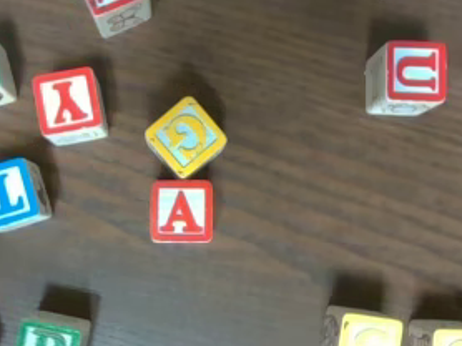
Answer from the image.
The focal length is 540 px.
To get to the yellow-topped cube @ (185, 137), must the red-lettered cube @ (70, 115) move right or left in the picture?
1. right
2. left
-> 1
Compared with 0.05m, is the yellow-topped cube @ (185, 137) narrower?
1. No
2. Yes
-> 2
